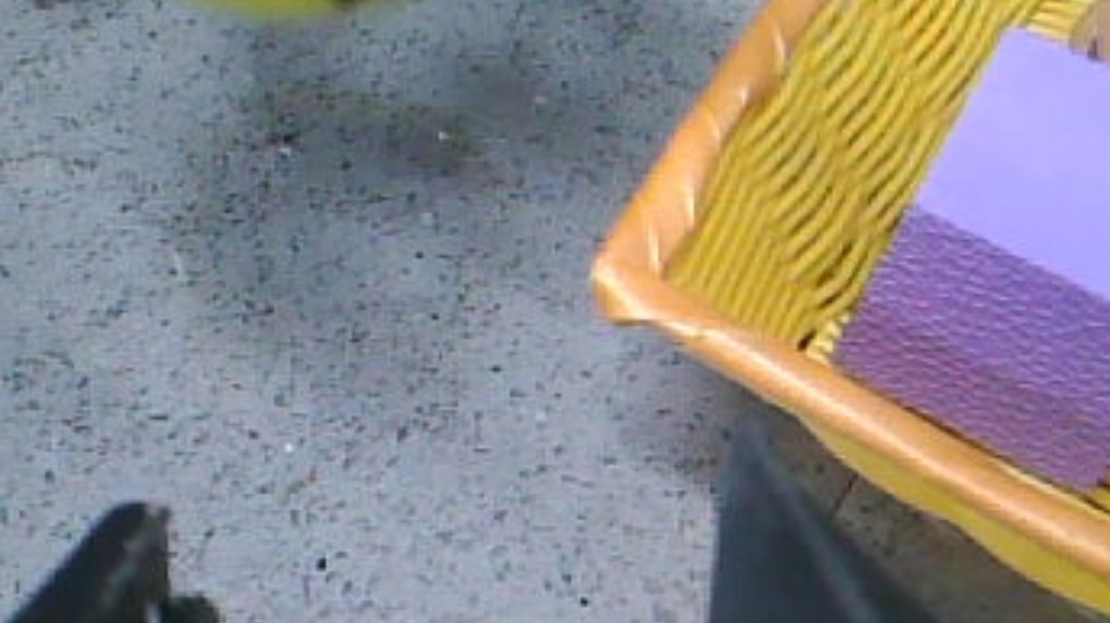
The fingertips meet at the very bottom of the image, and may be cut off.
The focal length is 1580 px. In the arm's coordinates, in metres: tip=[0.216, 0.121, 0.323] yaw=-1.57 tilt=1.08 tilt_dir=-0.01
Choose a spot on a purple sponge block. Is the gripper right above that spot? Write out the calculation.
Purple sponge block: pixel (1059, 275)
Where the gripper would land: below the picture
Offset right in the picture ~ 0.117 m
Offset up in the picture ~ 0.131 m
Picture right, in the arm's axes = (cos(yaw), sin(yaw)) = (cos(-1.57), sin(-1.57)) = (0.001, -1.000)
Picture up, in the arm's axes = (-sin(yaw), cos(yaw)) = (1.000, 0.001)
Move = offset right * picture right + offset up * picture up = 0.117 * (0.001, -1.000) + 0.131 * (1.000, 0.001) = (0.131, -0.117) m
New position = tip + move = (0.216, 0.121) + (0.131, -0.117) = (0.347, 0.004) m
Length of the move = sqrt(0.131**2 + (-0.117)**2) = 0.176 m
Lined up (within 0.02 m)? 0.176 >= 0.02, so no
